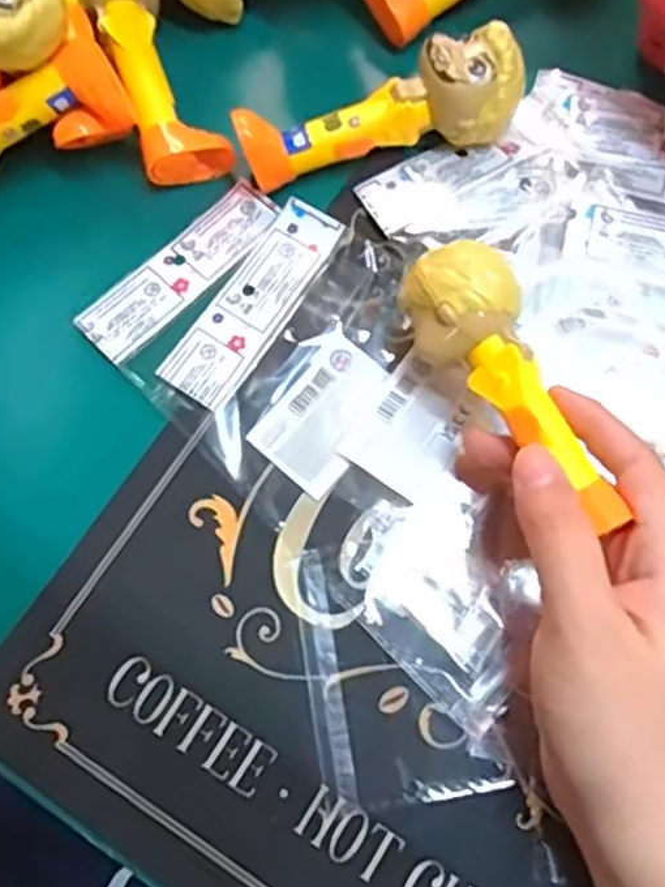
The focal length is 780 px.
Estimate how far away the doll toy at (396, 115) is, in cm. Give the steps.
Endpoints: (237, 139), (525, 75)
True size ≈ 12.7 cm
Size in pixels = √((525 − 237)² + (139 − 75)²) = 295 px
Depth = focal length × true size / size in pixels = 780 × 12.7 / 295 = 33.6 cm
